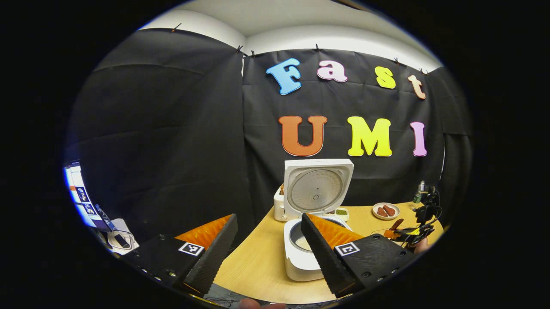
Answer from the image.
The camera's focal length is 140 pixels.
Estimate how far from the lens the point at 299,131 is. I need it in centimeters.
85cm
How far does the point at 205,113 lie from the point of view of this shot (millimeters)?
644mm
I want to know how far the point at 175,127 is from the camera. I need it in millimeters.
511mm
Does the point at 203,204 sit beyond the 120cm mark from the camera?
Nope
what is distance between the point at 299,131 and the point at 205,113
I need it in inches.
23in
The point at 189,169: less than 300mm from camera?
Nope
